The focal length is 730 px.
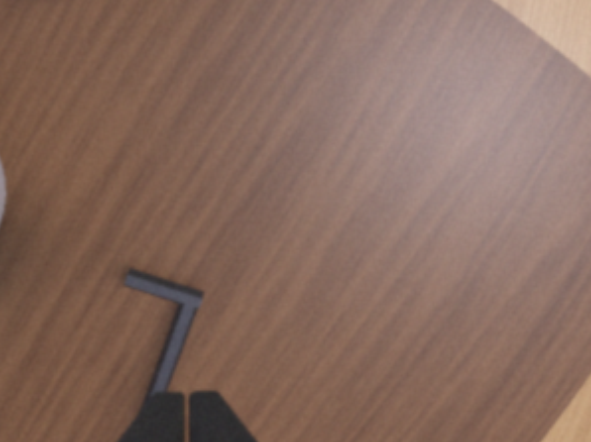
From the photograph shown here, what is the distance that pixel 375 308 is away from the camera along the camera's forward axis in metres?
0.268

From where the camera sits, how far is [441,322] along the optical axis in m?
0.273

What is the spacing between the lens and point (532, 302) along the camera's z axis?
277 millimetres

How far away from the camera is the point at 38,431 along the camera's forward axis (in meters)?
0.262

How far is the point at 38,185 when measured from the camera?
0.240 m

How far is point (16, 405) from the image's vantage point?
258 mm

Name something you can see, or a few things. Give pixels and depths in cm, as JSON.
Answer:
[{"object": "hex key", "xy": [177, 328], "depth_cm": 25.2}]
